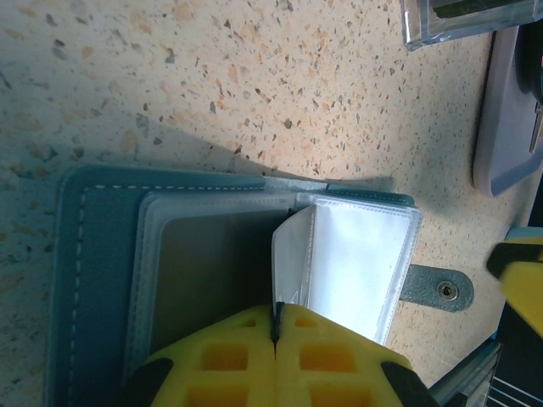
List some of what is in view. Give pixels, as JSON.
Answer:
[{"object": "clear sleeve", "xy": [356, 263]}]

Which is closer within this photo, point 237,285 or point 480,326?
point 237,285

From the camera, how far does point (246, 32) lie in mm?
96

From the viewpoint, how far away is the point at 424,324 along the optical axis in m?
0.263

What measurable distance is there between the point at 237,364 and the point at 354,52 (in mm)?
119

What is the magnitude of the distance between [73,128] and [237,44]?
0.164 feet

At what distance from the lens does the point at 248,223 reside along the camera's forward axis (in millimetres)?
88

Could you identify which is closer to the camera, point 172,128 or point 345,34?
point 172,128

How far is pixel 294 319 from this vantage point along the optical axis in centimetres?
8.0

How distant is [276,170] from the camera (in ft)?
0.380

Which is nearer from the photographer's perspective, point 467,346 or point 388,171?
point 388,171

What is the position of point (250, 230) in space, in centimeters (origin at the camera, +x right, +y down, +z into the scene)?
(-0.6, 0.7, 8.9)

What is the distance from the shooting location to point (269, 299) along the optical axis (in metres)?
0.097

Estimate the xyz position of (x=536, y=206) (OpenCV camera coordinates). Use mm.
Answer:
(446, 6, 549)

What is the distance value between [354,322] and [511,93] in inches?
10.40

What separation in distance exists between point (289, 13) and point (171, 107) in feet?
0.169

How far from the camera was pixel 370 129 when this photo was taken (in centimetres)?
15.1

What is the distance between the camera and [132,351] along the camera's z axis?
63 mm
